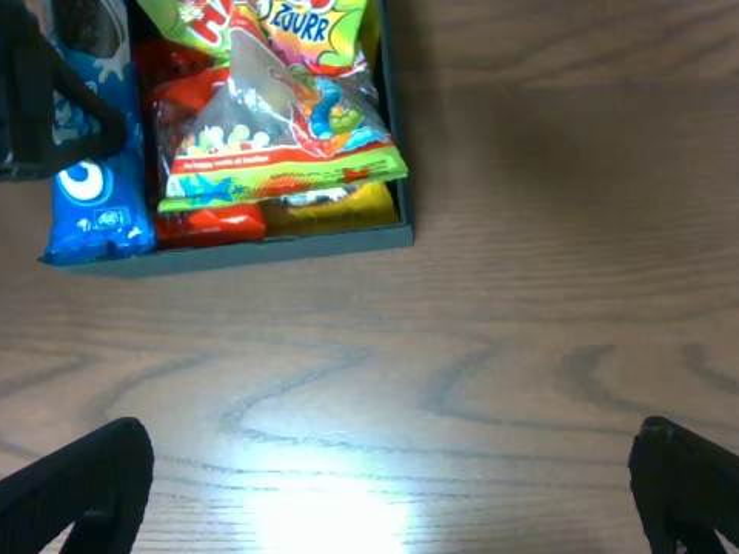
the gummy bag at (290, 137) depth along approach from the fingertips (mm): 189
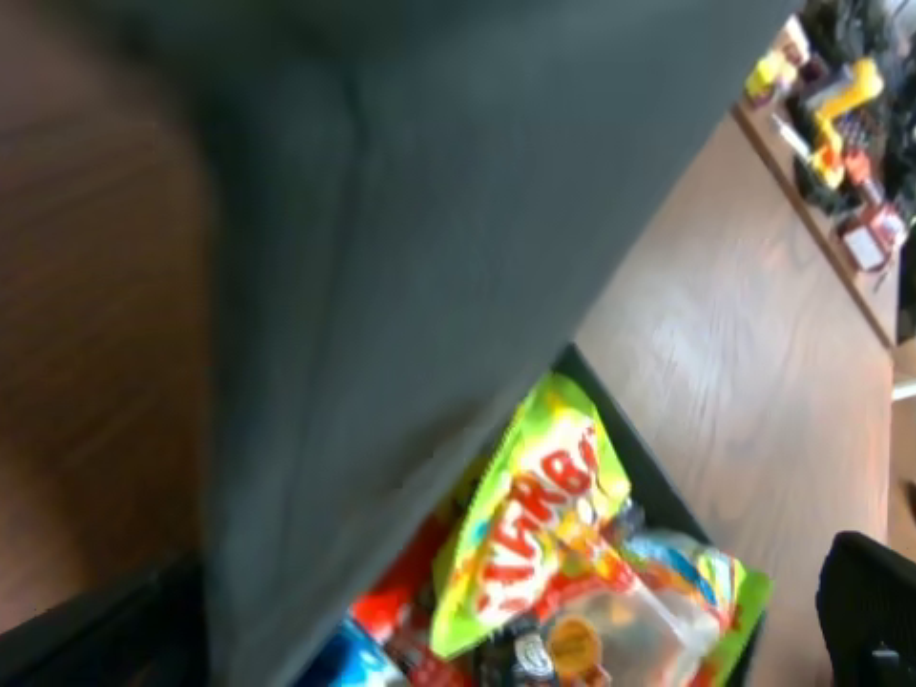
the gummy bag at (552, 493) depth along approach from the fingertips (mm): 120
